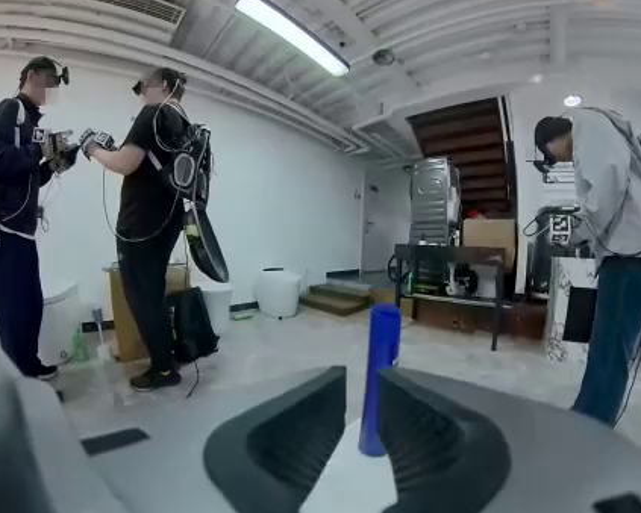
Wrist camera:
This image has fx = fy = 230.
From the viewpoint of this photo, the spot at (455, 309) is 216 cm away.
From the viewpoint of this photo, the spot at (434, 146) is 308 cm away.
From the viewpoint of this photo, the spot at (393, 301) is 276 cm away.
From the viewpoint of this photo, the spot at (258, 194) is 293 cm away.
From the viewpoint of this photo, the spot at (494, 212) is 306 cm away.
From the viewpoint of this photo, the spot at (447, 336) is 193 cm away.
